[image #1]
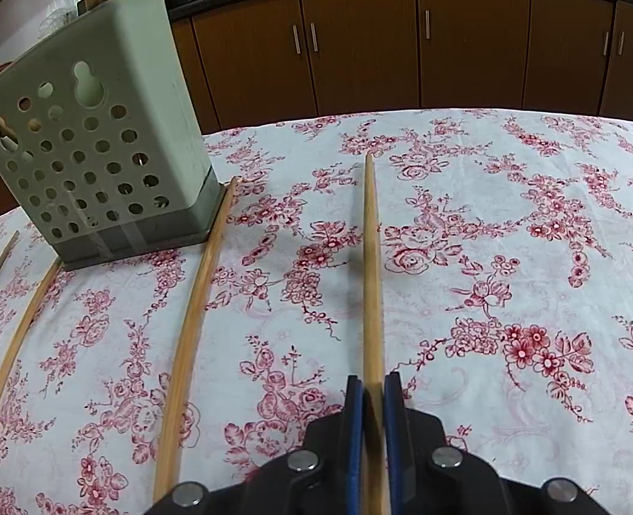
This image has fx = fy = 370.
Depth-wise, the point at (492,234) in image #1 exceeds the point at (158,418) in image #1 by 4.2 cm.
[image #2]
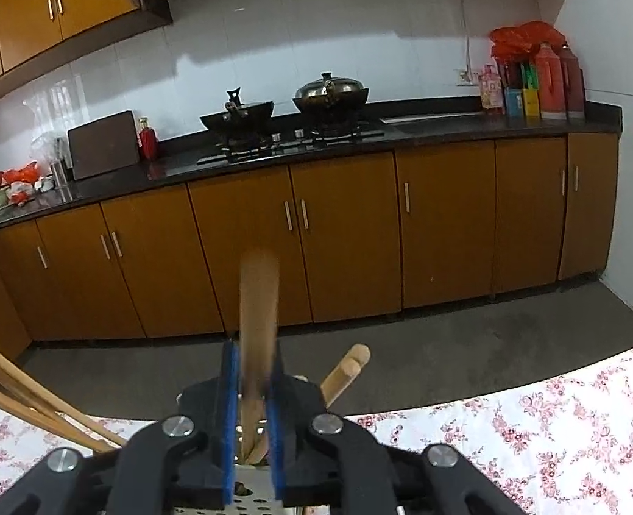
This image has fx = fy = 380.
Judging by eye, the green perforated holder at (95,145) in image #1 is 16.6 cm from the camera.
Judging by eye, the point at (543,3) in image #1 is 92.9 cm from the camera.
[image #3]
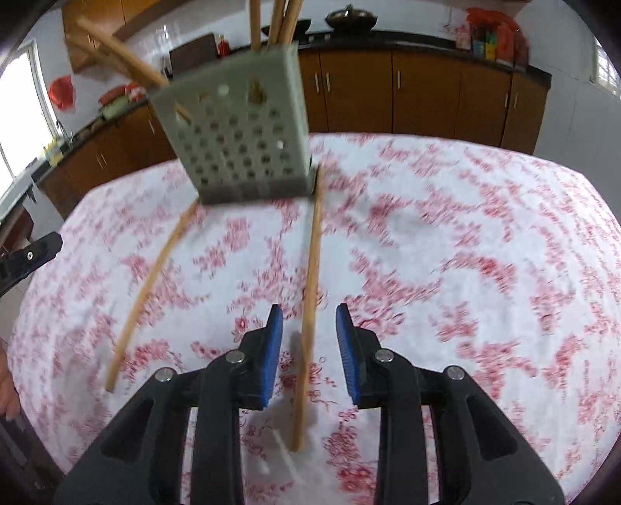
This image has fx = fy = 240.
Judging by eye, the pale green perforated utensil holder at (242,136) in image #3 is 18.4 cm from the camera.
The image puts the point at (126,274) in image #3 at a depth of 20.1 cm.
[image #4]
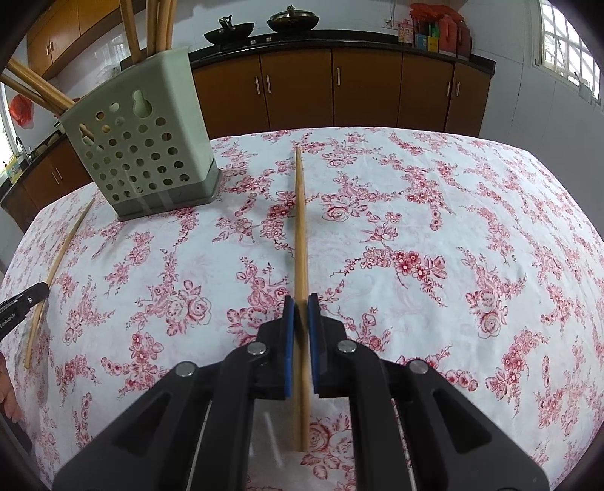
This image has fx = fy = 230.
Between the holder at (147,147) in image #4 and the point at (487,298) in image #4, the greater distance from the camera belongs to the holder at (147,147) in image #4.
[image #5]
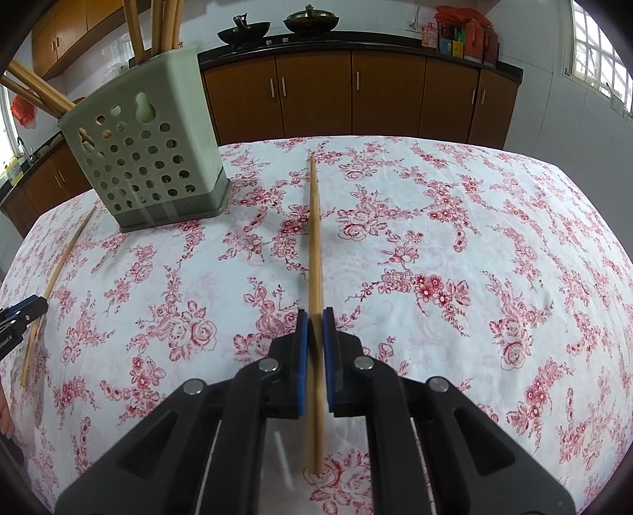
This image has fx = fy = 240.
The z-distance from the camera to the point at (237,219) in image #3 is 22.6 cm.
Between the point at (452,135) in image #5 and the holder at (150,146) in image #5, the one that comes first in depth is the holder at (150,146) in image #5.
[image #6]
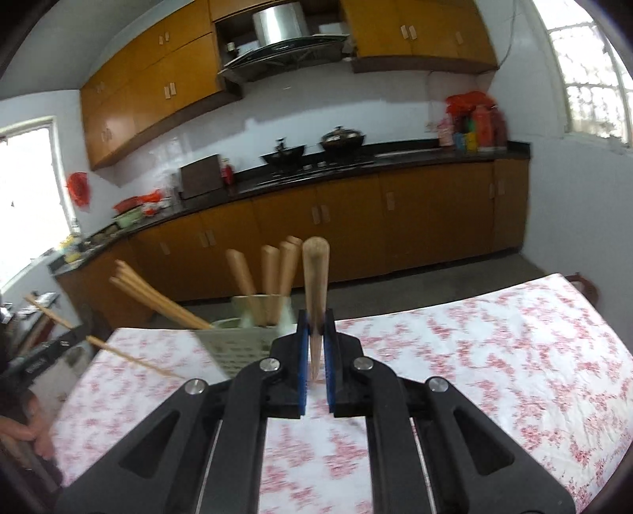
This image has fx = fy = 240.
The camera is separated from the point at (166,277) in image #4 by 15.3 cm.
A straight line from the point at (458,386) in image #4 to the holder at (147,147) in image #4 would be 27.8 cm long.
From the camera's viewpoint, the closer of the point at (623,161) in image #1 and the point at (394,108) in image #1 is the point at (623,161) in image #1.
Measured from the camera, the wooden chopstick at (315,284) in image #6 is 9.2 cm away.
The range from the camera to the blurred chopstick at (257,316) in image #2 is 9.6 cm.
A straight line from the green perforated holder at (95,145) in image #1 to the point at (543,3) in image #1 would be 146.9 cm long.
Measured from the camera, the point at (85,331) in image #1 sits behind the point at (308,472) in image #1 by 10.8 cm.
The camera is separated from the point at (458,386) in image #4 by 9.0 cm.
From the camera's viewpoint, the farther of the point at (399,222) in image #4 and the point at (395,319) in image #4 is the point at (399,222) in image #4.
